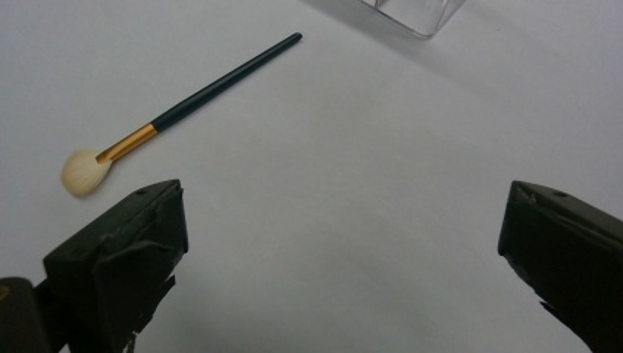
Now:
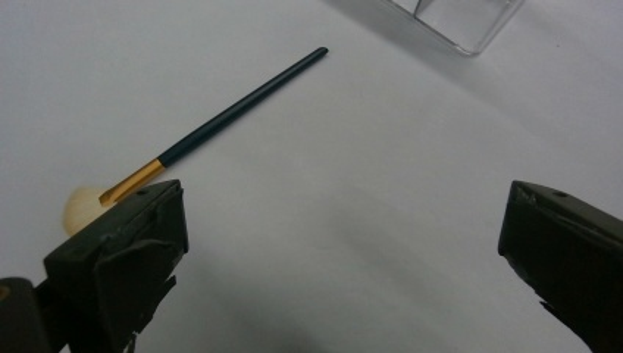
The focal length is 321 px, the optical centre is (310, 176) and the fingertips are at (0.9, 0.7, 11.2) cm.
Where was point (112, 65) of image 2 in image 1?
[112, 51]
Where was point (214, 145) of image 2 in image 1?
[202, 113]
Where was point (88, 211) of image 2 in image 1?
[86, 167]
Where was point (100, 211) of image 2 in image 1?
[97, 170]
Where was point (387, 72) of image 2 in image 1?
[353, 53]
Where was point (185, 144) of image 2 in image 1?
[177, 111]
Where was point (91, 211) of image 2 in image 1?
[89, 167]
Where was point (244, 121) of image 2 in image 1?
[229, 93]
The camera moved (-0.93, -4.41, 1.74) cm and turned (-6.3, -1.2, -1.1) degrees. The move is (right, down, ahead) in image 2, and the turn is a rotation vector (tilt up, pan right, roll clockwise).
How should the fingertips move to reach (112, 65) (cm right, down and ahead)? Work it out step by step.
Same point in image 1: (112, 51)
Lens distortion: small
Without the rotation = (112, 51) rotated by (6.3, 1.2, 1.1) degrees = (114, 6)
Parallax in y = 6 - 65 = -59 px
Pixels from centre = 6 - 176 = -170 px
Depth = (focal length * move down - pixels from centre * move ahead) / parallax = (321 * (-4.41) - (-170) * 1.74) / (-59) = (-1415.61 - (-295.8)) / (-59) = -1119.81 / (-59) = 19.0 cm
Right of the camera ≈ -11.9 cm
Down from the camera ≈ -6.6 cm
Offset = (right, down, depth) - fingertips = (-11.9, -6.6, 19.0) - (0.9, 0.7, 11.2) = (-12.8, -7.3, 7.8) cm
Between the fingers? no
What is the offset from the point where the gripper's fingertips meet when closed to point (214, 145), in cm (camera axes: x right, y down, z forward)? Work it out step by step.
Same point in image 1: (202, 113)
Lens distortion: small
Without the rotation = (202, 113) rotated by (6.3, 1.2, 1.1) degrees = (208, 74)
Parallax in y = 74 - 145 = -71 px
Pixels from centre = 74 - 176 = -102 px
Depth = (focal length * move down - pixels from centre * move ahead) / parallax = (321 * (-4.41) - (-102) * 1.74) / (-71) = (-1415.61 - (-177.48)) / (-71) = -1238.13 / (-71) = 17.4 cm
Right of the camera = (x - centre x) * depth / focal length = (214 - 310) * 17.4 / 321 = -5.2 cm
Down from the camera = (y - centre y) * depth / focal length = (145 - 176) * 17.4 / 321 = -1.7 cm
Offset = (right, down, depth) - fingertips = (-5.2, -1.7, 17.4) - (0.9, 0.7, 11.2) = (-6.1, -2.4, 6.2) cm
Between the fingers? no
